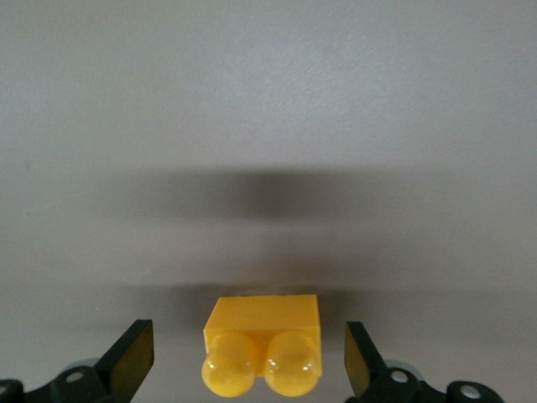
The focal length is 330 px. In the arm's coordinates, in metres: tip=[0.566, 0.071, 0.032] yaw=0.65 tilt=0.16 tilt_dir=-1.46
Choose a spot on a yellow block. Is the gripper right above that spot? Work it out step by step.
Yellow block: pixel (263, 349)
Spot straight below the gripper: (260, 288)
Offset right in the picture ~ 0.005 m
Offset up in the picture ~ -0.015 m
Picture right, in the arm's axes = (cos(yaw), sin(yaw)) = (cos(0.65), sin(0.65)) = (0.796, 0.605)
Picture up, in the arm's axes = (-sin(yaw), cos(yaw)) = (-0.605, 0.796)
Move = offset right * picture right + offset up * picture up = 0.005 * (0.796, 0.605) + (-0.015) * (-0.605, 0.796) = (0.013, -0.009) m
Goal = tip + move = (0.566, 0.071) + (0.013, -0.009) = (0.579, 0.062) m
Distance to move = sqrt(0.013**2 + (-0.009)**2) = 0.016 m
Lined up (within 0.02 m)? 0.016 < 0.02, so yes
